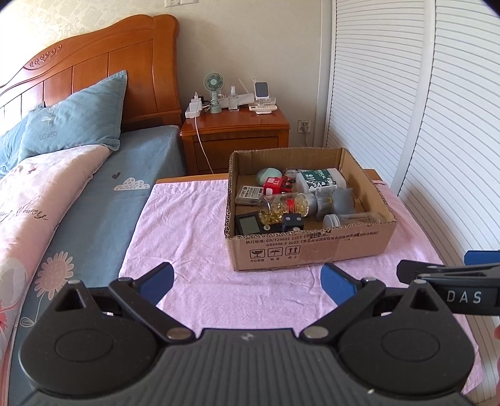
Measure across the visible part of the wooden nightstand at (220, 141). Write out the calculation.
Physical size ≈ 47.5 cm
Edges: (183, 148), (289, 129)
Size in the image = √((289 - 183)² + (148 - 129)²) = 108 px
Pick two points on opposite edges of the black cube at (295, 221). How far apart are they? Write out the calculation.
Physical size ≈ 3.2 cm
Edges: (281, 223), (303, 220)
Size in the image = √((303 - 281)² + (223 - 220)²) = 22 px
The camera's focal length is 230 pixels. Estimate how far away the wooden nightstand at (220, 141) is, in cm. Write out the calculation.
Depth = focal length · physical size / size in the image = 230 · 47.5 / 108 = 101.2 cm
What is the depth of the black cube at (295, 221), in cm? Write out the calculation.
Depth = focal length · physical size / size in the image = 230 · 3.2 / 22 = 33.5 cm
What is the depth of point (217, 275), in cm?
33.4
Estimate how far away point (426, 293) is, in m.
0.067
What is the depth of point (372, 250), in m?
0.325
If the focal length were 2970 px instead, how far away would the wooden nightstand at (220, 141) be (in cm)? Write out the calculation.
Depth = focal length · physical size / size in the image = 2970 · 47.5 / 108 = 1306.2 cm
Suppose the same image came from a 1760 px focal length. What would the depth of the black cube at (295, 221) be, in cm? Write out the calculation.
Depth = focal length · physical size / size in the image = 1760 · 3.2 / 22 = 256.0 cm
